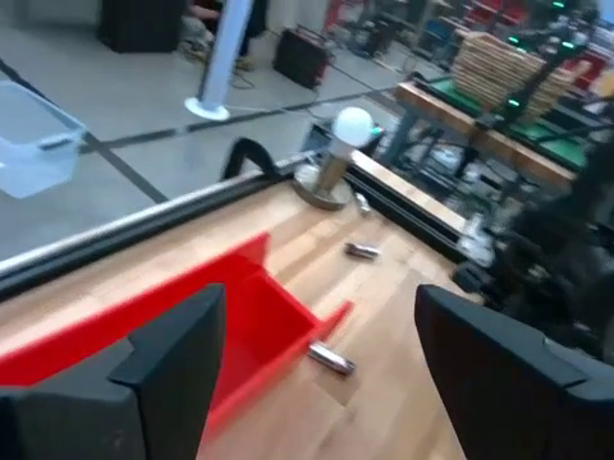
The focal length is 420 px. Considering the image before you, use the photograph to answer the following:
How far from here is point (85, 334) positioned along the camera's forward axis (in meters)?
0.252

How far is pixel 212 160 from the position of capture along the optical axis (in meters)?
2.396

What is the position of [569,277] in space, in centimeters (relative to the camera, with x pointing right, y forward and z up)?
(24.0, 38.6, -4.4)

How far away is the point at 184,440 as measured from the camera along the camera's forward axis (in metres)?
0.076

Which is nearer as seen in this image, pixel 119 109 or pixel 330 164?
pixel 330 164

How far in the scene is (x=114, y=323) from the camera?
0.889ft

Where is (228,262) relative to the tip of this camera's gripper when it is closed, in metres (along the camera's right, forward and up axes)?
(-0.074, 0.250, -0.008)

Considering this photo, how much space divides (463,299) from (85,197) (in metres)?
1.931

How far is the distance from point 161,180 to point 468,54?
1568 mm

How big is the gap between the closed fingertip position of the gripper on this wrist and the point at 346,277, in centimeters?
44.6

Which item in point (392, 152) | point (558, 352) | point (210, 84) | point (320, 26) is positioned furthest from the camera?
point (320, 26)

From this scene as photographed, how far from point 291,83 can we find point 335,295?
149.59 inches

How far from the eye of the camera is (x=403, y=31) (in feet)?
15.794

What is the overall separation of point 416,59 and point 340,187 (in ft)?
15.768

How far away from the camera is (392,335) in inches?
19.58

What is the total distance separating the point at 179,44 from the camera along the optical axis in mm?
3516

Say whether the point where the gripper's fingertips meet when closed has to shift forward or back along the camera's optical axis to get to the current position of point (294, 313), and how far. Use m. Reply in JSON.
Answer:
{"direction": "forward", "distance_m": 0.287}

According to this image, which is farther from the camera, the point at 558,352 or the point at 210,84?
the point at 210,84

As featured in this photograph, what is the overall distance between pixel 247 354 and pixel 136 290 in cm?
12.8

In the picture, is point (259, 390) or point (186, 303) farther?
point (259, 390)

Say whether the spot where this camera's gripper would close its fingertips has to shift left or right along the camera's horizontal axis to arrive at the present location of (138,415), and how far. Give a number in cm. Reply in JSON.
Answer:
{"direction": "left", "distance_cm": 2.9}

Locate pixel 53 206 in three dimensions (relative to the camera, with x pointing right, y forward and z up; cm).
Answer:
(-103.3, 163.2, 9.6)

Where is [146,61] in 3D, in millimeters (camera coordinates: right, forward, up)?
(-1240, 3141, 1298)

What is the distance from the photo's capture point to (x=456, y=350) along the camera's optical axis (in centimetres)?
8.8

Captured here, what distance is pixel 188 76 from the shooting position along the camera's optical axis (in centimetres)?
323.5

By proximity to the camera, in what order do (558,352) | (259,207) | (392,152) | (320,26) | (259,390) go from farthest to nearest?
(320,26) > (392,152) > (259,207) > (259,390) > (558,352)

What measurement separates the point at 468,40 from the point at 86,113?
201.1cm
